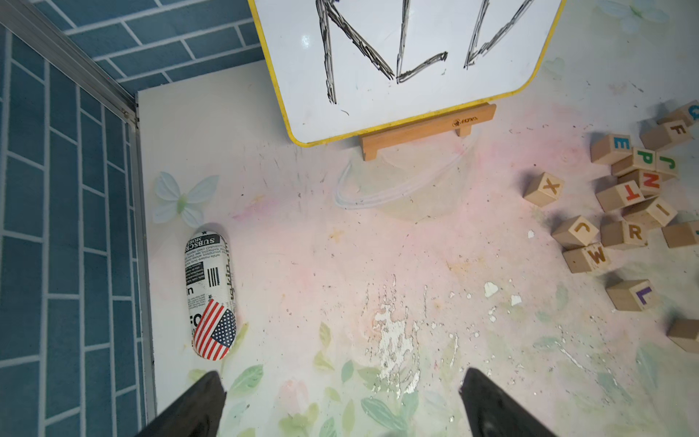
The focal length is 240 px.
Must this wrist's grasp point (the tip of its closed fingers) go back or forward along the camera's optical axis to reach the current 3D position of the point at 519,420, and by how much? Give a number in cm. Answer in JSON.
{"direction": "back", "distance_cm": 2.9}

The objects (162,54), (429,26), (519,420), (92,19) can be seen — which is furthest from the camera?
(162,54)

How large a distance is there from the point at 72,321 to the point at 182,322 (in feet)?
0.387

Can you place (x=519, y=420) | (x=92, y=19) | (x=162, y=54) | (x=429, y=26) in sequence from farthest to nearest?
(x=162, y=54)
(x=92, y=19)
(x=429, y=26)
(x=519, y=420)

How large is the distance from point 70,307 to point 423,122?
50.8cm

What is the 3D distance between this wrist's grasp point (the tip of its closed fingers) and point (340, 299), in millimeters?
255

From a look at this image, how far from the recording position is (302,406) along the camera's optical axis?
0.320 meters

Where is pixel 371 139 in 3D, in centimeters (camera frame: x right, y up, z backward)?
(4.1, 12.1, -33.5)

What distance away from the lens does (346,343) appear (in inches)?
13.18

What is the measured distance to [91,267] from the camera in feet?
1.124

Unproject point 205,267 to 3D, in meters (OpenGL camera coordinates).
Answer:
(-0.184, -0.042, -0.332)

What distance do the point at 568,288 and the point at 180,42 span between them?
69.2 centimetres

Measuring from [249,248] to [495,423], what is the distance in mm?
350

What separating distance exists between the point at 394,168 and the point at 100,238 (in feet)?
1.493

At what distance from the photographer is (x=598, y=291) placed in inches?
13.27

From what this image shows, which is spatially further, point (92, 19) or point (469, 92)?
point (92, 19)

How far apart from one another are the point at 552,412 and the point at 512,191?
278 millimetres

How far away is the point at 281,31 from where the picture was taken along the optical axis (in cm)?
25.1

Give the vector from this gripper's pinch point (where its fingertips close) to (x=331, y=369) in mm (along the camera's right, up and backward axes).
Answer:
(-13, -119, -233)

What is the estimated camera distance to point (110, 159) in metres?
0.417

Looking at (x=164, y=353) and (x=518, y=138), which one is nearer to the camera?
(x=164, y=353)

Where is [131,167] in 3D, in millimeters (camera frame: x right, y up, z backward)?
(-385, 115, -451)

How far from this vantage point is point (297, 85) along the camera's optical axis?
288mm

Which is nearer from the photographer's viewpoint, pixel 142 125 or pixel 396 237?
pixel 396 237

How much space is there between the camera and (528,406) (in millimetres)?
310

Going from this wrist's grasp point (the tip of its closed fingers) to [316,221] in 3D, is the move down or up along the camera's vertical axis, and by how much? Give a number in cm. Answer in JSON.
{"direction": "up", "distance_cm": 6.7}

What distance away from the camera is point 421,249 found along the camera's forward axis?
358 mm
